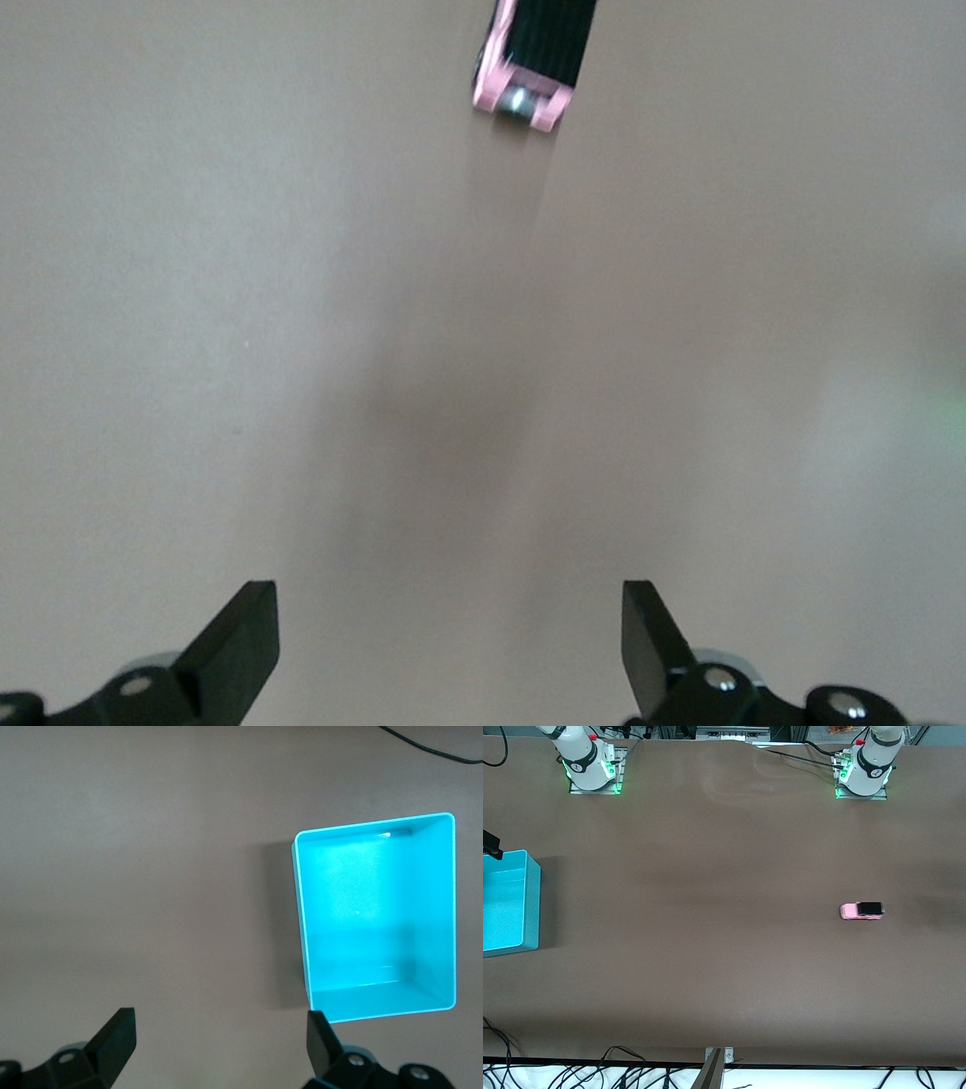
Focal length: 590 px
Q1. State whether the pink jeep toy located at <531, 62> appears left or right of the gripper.
A1. right

Q2. In gripper-forward terms, how far away is the pink jeep toy located at <531, 62> from the tips?
A2. 14.0 cm

Q3. What is the up/down distance the TCP must travel in the tool frame to align with the pink jeep toy located at <531, 62>?
A3. 20.2 cm up

